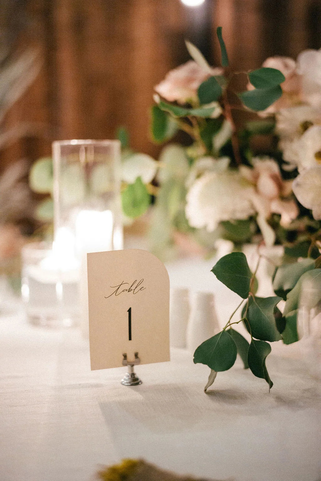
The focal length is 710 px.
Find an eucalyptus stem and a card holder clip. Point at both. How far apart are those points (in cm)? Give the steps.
Eucalyptus stem: at (233, 128), depth ≈ 102.6 cm
Card holder clip: at (130, 372), depth ≈ 82.8 cm
Difference in the image plane ≈ 34.6 cm
Depth difference = 102.6 - 82.8 = 19.8 cm
Straight-line distance = √(difference in the image plane² + depth difference²) = √(34.6² + 19.8²) = 39.9 cm
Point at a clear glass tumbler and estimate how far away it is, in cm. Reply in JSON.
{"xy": [87, 203], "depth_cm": 103.0}
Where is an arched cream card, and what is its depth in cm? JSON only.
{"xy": [127, 307], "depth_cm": 80.5}
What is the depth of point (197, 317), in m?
0.903
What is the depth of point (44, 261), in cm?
101.4
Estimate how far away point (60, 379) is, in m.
0.844
